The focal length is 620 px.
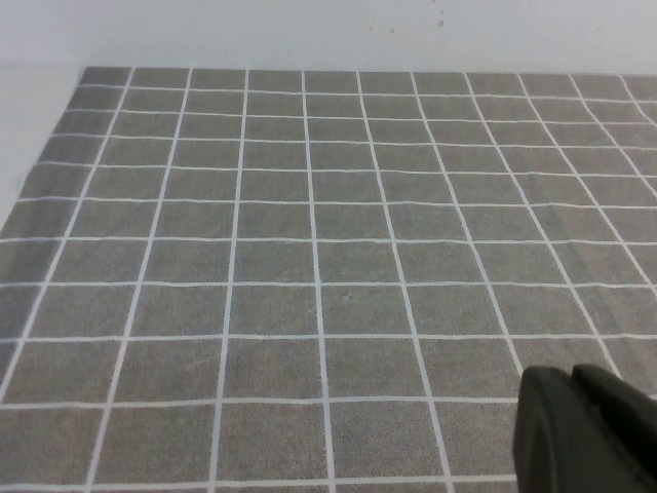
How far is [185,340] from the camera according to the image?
314 millimetres

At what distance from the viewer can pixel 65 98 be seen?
502 mm

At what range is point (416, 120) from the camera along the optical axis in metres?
0.506

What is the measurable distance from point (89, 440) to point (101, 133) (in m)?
0.267

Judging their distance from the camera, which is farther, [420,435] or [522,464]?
[420,435]

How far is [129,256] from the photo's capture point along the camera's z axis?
1.179 ft

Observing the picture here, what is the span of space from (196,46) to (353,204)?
0.241m

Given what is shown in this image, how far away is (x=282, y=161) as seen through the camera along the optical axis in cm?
44.7

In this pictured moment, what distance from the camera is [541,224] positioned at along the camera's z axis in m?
0.406

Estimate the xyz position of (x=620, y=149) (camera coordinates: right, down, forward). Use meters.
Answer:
(0.230, -0.082, 0.487)

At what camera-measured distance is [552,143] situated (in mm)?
488

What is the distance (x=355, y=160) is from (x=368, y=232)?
8.4 cm

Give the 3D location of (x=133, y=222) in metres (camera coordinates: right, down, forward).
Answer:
(-0.118, -0.020, 0.384)

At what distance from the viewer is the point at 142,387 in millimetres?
290

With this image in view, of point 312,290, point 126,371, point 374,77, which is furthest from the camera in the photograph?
point 374,77

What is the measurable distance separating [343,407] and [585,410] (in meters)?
0.205

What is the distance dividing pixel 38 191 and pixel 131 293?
12.1 cm

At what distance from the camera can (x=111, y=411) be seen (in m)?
0.280

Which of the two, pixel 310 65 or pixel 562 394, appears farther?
pixel 310 65

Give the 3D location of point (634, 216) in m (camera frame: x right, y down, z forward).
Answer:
(0.207, -0.026, 0.418)

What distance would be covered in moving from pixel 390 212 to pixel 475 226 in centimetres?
5.5

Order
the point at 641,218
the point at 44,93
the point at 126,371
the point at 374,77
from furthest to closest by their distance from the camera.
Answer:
the point at 374,77, the point at 44,93, the point at 641,218, the point at 126,371

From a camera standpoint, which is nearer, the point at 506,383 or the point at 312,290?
the point at 506,383
